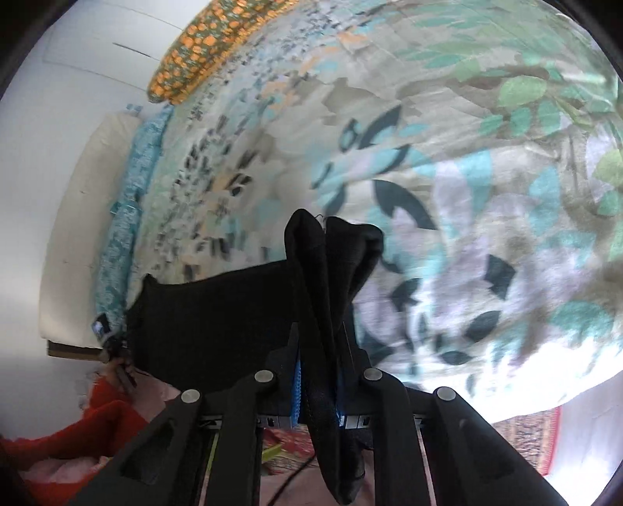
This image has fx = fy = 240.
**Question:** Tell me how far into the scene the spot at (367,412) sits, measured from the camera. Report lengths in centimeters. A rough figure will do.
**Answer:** Somewhere near 7 cm.

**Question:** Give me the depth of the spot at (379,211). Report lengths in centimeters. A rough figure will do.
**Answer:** Close to 20 cm.

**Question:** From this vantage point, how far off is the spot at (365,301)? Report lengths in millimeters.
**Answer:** About 187 mm from the camera.

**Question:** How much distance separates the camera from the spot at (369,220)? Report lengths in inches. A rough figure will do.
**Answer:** It's about 8 in away.

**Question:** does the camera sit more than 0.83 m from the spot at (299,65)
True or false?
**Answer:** false

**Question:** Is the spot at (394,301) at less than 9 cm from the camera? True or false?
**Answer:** false

